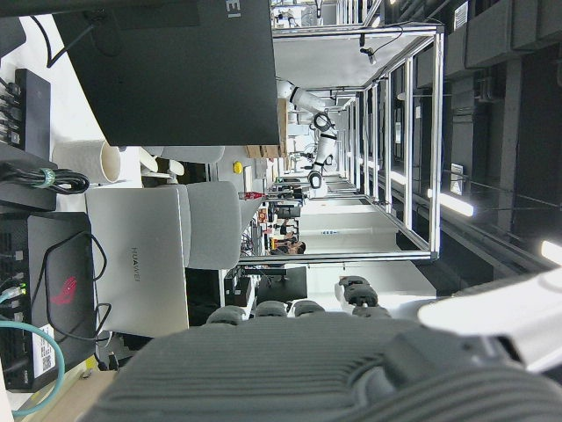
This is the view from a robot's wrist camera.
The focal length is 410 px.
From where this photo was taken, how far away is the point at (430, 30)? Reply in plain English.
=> It's about 176.1 centimeters away.
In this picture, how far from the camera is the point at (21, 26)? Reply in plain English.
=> 63.1 centimeters.
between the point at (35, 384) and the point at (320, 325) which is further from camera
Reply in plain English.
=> It would be the point at (35, 384).
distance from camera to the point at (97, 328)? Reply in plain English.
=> Estimated at 81.1 centimeters.
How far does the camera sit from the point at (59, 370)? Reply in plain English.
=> Looks like 62.6 centimeters.
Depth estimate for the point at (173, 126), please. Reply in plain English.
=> 71.9 centimeters or so.
